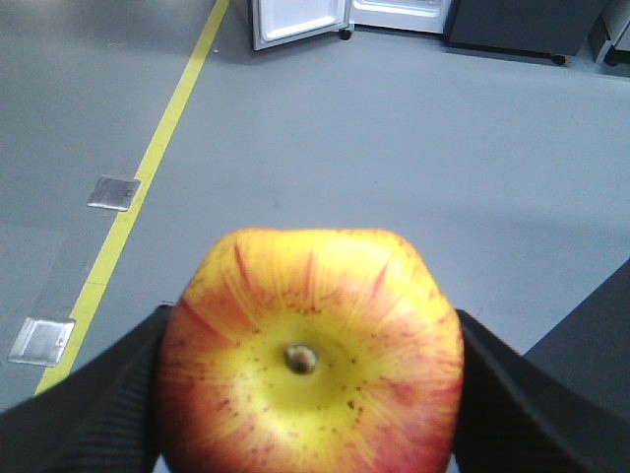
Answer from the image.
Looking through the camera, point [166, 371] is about 0.10 m away.
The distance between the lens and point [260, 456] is 0.09 m.
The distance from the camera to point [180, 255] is 1.28 m.
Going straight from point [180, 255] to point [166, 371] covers 1.22 m.
